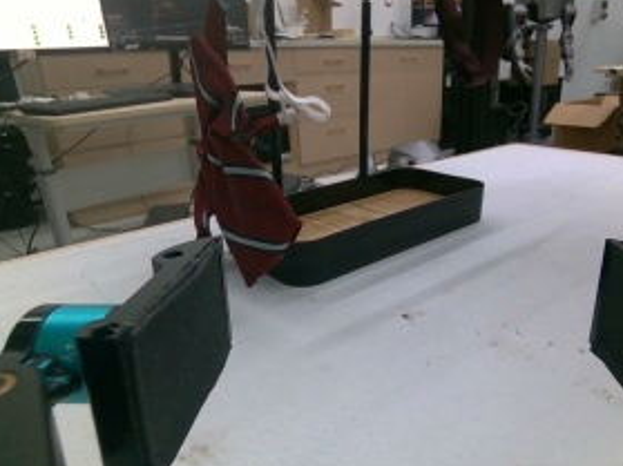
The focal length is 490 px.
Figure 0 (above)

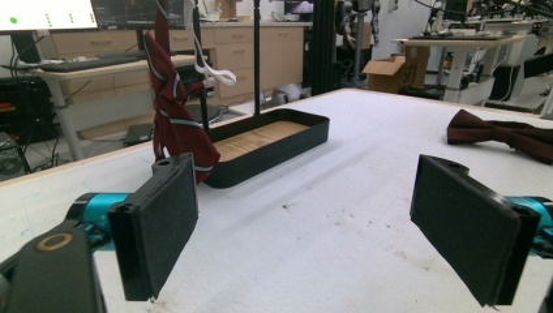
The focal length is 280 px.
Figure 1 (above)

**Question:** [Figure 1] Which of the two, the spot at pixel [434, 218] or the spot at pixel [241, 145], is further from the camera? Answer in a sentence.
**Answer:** It's the spot at pixel [241, 145].

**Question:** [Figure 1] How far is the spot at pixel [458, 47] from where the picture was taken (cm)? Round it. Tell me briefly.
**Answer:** Maybe 178 centimeters.

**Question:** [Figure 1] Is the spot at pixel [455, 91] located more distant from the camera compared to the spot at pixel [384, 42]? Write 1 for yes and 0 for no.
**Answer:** 0

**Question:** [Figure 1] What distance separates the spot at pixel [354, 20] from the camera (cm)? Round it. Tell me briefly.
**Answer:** 346 centimeters or so.

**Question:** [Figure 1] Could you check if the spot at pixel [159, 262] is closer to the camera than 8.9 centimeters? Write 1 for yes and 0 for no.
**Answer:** 1

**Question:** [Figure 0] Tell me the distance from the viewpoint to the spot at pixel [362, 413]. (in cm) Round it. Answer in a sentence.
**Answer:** It's 20 centimeters away.

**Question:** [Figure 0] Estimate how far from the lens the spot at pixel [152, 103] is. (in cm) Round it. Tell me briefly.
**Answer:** 150 centimeters from the camera.

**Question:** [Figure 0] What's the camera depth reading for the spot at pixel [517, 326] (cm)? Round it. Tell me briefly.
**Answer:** Estimated at 24 centimeters.

